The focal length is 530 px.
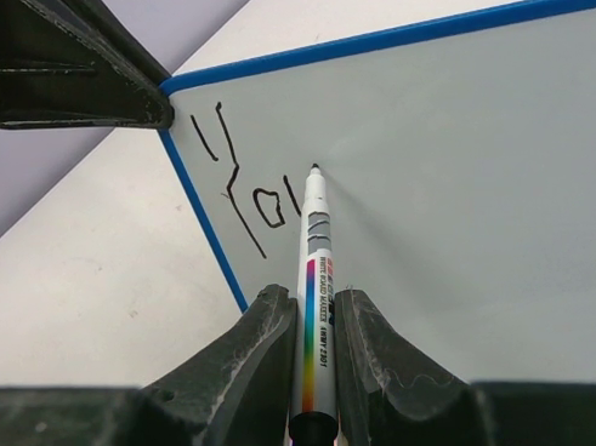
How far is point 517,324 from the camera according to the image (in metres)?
0.233

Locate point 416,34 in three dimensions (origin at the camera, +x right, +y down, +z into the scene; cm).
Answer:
(4.0, -6.4, 17.7)

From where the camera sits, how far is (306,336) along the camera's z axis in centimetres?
12.2

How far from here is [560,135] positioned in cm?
17.8

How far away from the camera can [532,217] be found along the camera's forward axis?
200mm

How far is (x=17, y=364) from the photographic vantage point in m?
0.494

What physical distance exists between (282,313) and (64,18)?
161mm

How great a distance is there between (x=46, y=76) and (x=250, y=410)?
207mm

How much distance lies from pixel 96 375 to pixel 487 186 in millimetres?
372

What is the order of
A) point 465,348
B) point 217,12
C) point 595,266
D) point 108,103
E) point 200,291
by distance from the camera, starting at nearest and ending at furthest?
point 595,266 → point 108,103 → point 465,348 → point 200,291 → point 217,12

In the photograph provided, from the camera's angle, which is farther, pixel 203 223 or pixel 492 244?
pixel 203 223

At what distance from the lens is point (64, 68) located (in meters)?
0.221

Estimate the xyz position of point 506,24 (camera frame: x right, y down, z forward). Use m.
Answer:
(0.067, -0.063, 0.165)

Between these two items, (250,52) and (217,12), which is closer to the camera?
(250,52)

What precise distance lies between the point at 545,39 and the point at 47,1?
0.181m

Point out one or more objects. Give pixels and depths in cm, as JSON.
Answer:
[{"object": "white marker", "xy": [313, 296], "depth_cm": 13.9}]

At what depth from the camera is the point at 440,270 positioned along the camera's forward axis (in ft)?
0.756

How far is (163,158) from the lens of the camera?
2.004ft
